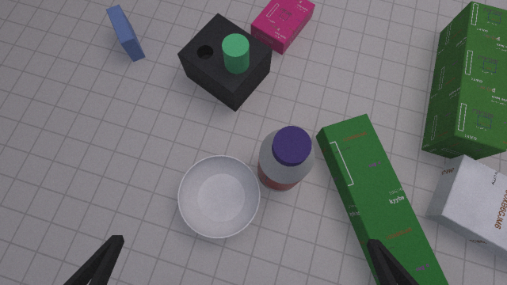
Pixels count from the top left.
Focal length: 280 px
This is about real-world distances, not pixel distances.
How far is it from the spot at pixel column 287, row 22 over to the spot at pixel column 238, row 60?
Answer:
about 0.116 metres
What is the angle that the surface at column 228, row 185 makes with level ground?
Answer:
about 0°
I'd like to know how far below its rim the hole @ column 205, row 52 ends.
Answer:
about 0.018 metres
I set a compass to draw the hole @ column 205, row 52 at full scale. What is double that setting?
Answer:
about 0.018 metres
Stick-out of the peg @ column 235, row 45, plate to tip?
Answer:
about 0.031 metres
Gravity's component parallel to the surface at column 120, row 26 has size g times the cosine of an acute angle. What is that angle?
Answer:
about 90°
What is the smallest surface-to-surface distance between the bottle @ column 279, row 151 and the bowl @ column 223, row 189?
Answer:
about 0.005 metres
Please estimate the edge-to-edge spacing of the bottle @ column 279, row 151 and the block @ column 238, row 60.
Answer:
about 0.063 metres
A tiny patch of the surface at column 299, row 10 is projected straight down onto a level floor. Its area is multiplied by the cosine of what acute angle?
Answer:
about 0°
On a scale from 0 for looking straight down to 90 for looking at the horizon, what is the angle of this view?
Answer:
about 17°
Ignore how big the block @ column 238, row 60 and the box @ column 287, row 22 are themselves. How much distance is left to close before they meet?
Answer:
about 0.027 metres
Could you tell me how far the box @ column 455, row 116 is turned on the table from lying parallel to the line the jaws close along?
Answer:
about 73°
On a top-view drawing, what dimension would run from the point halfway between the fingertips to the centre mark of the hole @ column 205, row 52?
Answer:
about 0.193 metres
